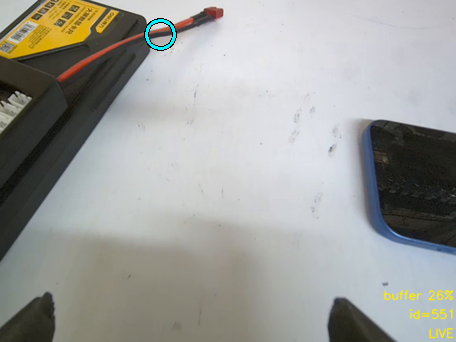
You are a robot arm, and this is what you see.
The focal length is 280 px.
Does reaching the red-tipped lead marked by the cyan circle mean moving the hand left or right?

In the photo, the red-tipped lead marked by the cyan circle is found to the left of the gripper.

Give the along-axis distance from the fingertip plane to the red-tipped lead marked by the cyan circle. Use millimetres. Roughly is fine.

Measured along the approach axis, the fingertips are short of the red-tipped lead marked by the cyan circle by 146 millimetres.

